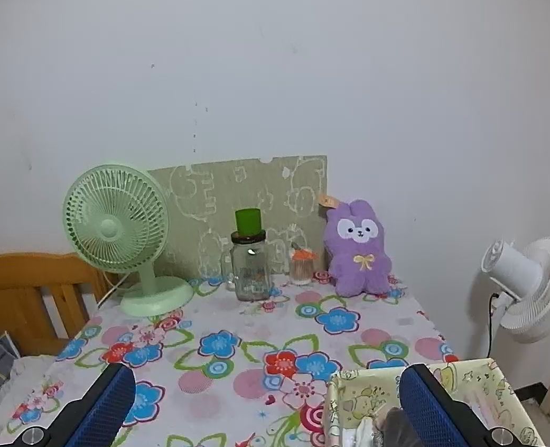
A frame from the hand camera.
Hey, which is nearer the camera, pixel column 526, row 301 or pixel column 22, row 337?
A. pixel column 526, row 301 B. pixel column 22, row 337
A
Pixel column 154, row 329 — depth?
A. 23 inches B. 11 inches
A
For this image, determine the depth of pixel column 129, row 124.
A. 173 inches B. 28 inches C. 51 inches D. 94 inches
B
